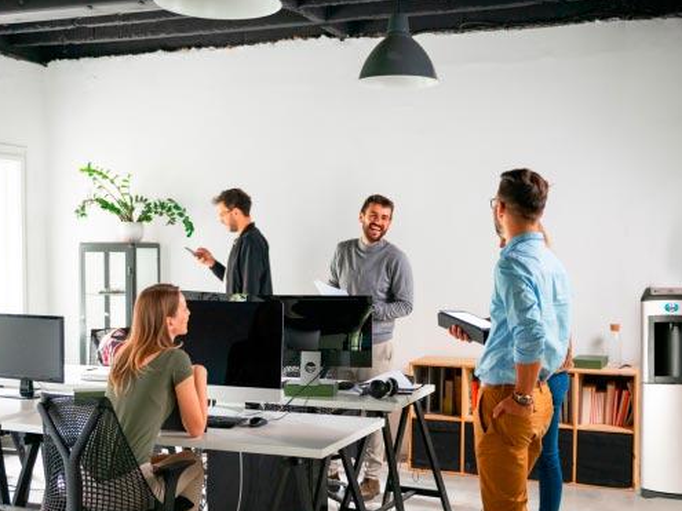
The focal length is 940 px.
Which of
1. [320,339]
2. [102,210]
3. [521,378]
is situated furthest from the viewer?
[102,210]

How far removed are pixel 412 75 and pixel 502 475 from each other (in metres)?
2.38

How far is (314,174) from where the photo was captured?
677 cm

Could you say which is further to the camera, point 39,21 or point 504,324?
point 39,21

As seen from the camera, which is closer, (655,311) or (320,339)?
(320,339)

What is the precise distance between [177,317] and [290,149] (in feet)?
11.1

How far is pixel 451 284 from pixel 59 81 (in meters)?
3.65

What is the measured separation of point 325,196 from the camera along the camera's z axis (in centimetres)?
673

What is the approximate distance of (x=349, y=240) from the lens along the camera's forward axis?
6.05m

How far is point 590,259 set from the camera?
19.8ft

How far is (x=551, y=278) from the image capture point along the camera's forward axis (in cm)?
342

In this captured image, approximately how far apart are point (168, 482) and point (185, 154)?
4.22 m

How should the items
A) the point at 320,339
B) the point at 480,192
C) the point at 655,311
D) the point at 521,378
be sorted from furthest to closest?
1. the point at 480,192
2. the point at 655,311
3. the point at 320,339
4. the point at 521,378

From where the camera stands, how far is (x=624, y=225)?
5.93m

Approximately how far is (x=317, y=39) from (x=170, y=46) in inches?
49.8

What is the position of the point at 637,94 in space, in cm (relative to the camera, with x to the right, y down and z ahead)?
(187, -102, 589)

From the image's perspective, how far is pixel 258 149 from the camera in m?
6.96

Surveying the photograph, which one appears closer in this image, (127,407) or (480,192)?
(127,407)

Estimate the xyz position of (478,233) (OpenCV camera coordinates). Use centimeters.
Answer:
(93, -15, 631)

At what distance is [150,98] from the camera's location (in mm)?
7378

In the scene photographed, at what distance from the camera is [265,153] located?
22.8ft

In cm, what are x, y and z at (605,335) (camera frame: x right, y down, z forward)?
(170, 51, 598)

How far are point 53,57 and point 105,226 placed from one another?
4.78ft
